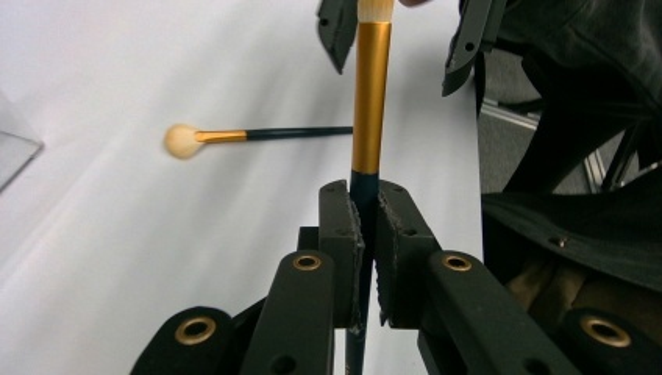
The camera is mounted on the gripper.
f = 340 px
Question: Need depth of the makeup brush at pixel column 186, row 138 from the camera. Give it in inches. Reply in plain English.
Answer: The makeup brush at pixel column 186, row 138 has a depth from the camera of 9.3 in.

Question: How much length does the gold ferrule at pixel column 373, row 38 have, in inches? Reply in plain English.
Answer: The actual length of the gold ferrule at pixel column 373, row 38 is close to 1.5 in.

